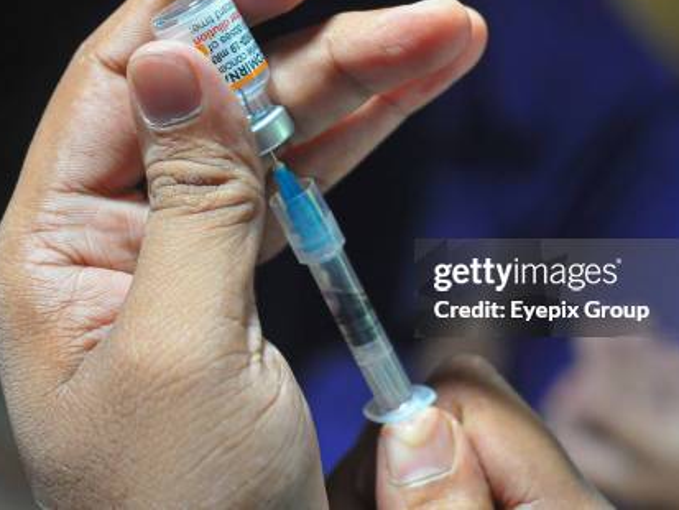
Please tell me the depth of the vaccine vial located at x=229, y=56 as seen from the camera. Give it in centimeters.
26.1 cm
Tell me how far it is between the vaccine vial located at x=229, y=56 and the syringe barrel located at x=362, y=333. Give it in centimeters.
6.6 cm
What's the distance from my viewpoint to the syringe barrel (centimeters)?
27.9 cm
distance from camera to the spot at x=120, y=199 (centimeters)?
29.4 cm
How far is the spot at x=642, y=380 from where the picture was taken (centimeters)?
38.4 cm
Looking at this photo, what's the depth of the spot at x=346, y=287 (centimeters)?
27.9 cm
